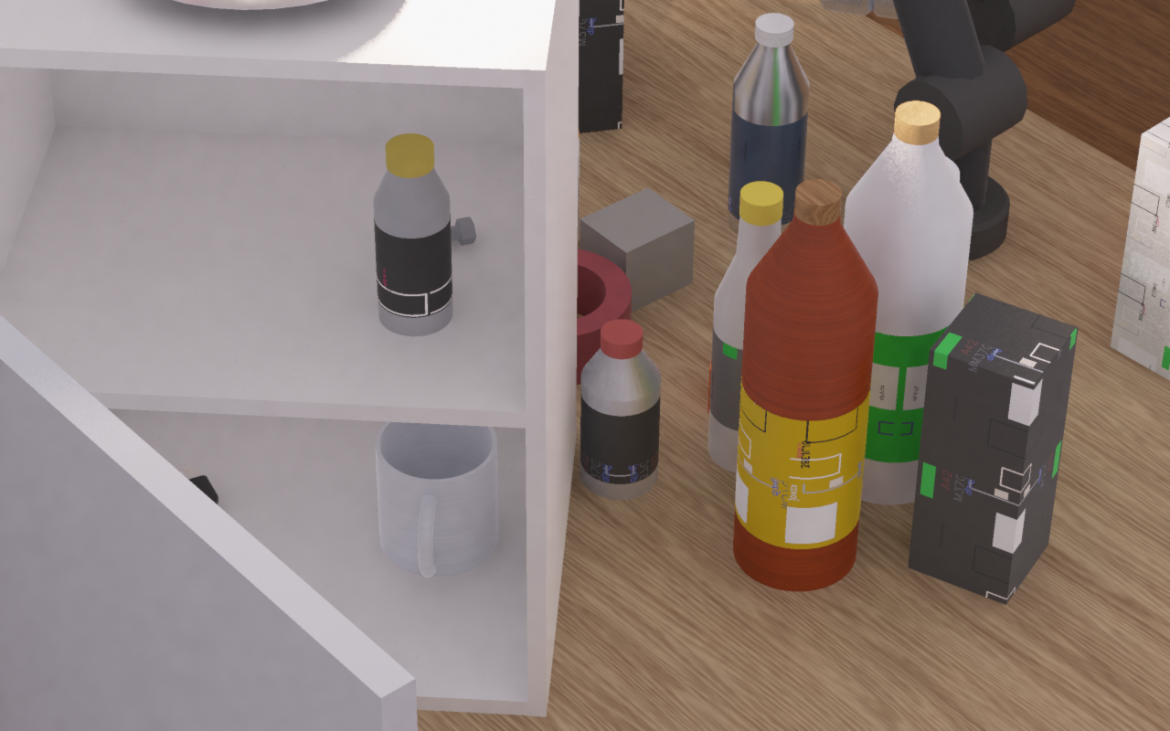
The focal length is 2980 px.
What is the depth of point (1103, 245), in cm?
241.8
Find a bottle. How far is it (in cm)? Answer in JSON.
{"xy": [620, 415], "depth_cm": 211.7}
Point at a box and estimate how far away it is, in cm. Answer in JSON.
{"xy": [991, 446], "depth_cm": 200.6}
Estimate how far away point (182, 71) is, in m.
1.69
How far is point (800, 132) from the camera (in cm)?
236.5
